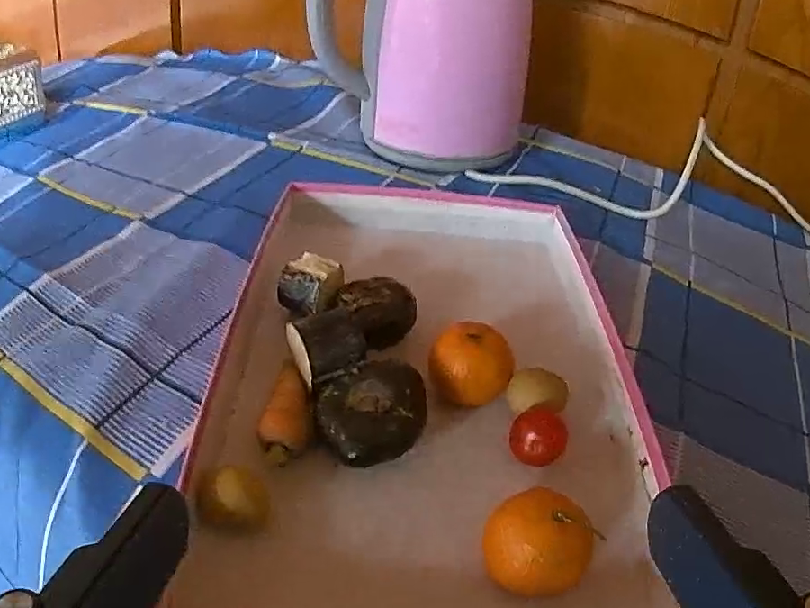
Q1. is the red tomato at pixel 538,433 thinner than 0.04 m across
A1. Yep.

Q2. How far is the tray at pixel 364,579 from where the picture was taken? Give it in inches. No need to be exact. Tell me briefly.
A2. In this image, the depth of the tray at pixel 364,579 is roughly 7 in.

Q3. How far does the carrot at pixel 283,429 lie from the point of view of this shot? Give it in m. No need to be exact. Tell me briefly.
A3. Seen from the camera, the carrot at pixel 283,429 lies at a depth of 0.22 m.

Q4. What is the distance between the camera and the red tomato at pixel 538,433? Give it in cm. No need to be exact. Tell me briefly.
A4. In this image, the depth of the red tomato at pixel 538,433 is roughly 22 cm.

